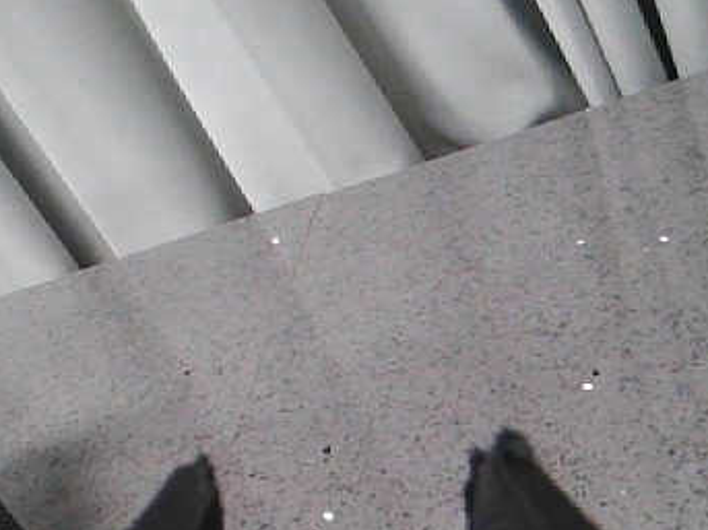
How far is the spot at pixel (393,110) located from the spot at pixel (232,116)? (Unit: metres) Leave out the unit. 0.109
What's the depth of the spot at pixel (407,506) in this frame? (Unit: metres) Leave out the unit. 0.399
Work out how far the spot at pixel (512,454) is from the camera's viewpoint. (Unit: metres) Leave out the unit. 0.111
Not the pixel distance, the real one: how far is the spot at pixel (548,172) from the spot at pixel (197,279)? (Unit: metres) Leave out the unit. 0.236
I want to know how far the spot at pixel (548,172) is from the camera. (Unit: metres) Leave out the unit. 0.571
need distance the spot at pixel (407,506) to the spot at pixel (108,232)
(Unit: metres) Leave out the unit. 0.412
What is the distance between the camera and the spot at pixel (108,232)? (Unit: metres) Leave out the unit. 0.738
